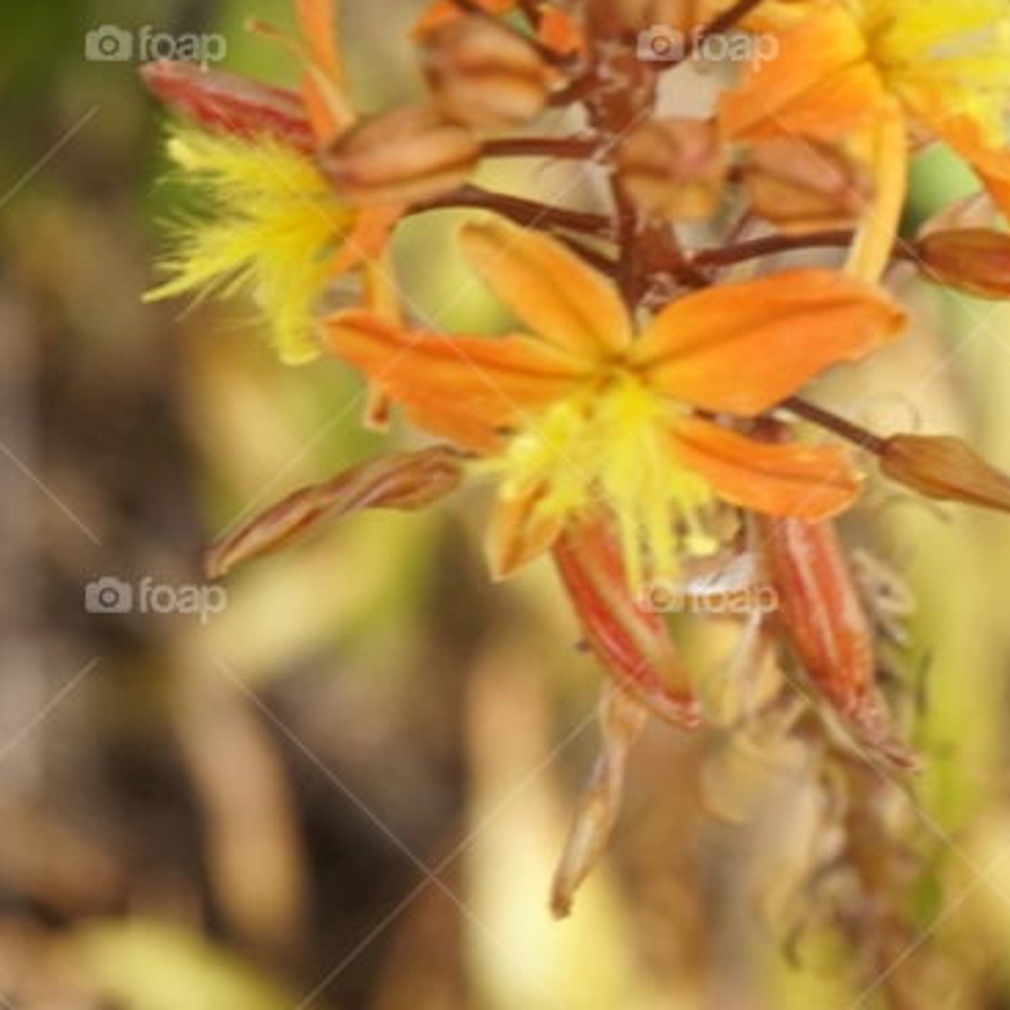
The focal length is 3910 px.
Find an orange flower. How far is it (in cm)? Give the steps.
Location: (627, 401)
Opposite edges: (332, 346), (895, 332)
Apparent size = sqrt((895 - 332)**2 + (346 - 332)**2) = 563 px
Physical size ~ 2.3 cm
Distance = focal length * physical size / apparent size = 3910 * 2.3 / 563 = 16.0 cm
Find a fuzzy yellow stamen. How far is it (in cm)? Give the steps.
Location: (258, 230)
Opposite edges: (194, 131), (313, 357)
Apparent size = sqrt((313 - 194)**2 + (357 - 131)**2) = 255 px
Physical size ~ 1.1 cm
Distance = focal length * physical size / apparent size = 3910 * 1.1 / 255 = 16.9 cm
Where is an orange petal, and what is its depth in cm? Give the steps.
Location: (763, 338)
Opposite edges: (638, 362), (903, 307)
Apparent size = sqrt((903 - 638)**2 + (362 - 307)**2) = 271 px
Physical size ~ 1.1 cm
Distance = focal length * physical size / apparent size = 3910 * 1.1 / 271 = 15.9 cm
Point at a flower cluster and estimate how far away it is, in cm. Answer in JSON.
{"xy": [614, 73], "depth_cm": 15.6}
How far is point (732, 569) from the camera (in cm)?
16.6
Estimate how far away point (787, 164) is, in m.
0.15
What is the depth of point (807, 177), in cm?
15.2
